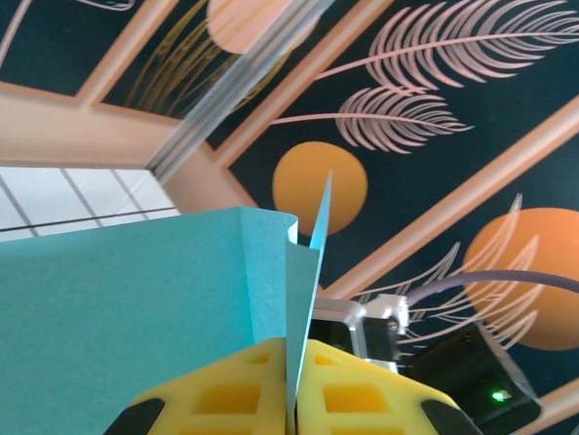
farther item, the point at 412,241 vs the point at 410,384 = point at 412,241
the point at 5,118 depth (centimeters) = 46.6
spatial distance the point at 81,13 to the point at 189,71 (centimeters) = 22.7
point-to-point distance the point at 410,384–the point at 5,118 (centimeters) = 56.4
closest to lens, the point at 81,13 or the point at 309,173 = point at 81,13
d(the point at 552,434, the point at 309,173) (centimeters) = 59.6
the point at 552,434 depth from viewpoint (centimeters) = 62.8
